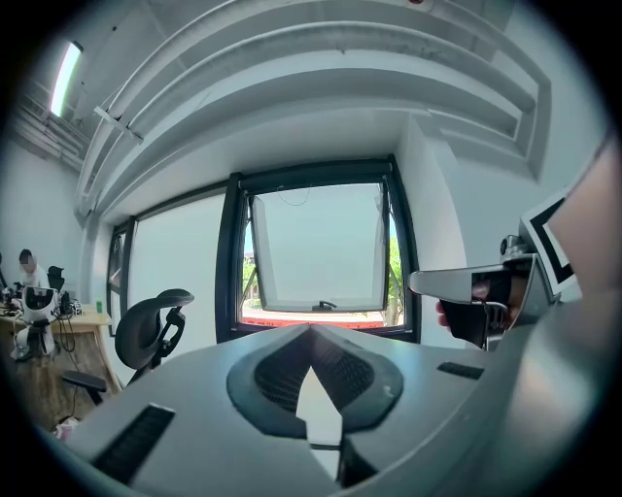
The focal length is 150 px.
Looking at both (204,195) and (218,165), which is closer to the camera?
(218,165)

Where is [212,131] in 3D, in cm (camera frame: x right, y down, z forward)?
(-48.7, -56.9, 52.0)

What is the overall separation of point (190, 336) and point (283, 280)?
91.9 cm

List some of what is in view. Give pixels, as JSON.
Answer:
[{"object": "window", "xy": [317, 248]}]

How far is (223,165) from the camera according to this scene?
0.699 metres

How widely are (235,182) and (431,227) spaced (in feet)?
3.197

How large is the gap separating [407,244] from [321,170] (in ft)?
1.784

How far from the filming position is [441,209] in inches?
14.96

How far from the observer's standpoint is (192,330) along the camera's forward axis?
84.6 centimetres

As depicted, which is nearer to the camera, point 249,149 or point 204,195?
point 249,149

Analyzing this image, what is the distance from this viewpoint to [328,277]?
34.65 inches

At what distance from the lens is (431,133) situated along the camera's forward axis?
0.357 metres

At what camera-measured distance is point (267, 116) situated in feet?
1.590

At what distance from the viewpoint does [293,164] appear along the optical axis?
0.758 meters

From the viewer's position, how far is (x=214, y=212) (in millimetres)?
872

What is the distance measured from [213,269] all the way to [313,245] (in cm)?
67.0

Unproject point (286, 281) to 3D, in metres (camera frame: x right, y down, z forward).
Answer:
(-0.167, 0.222, 0.922)

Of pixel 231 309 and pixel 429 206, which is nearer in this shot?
pixel 429 206
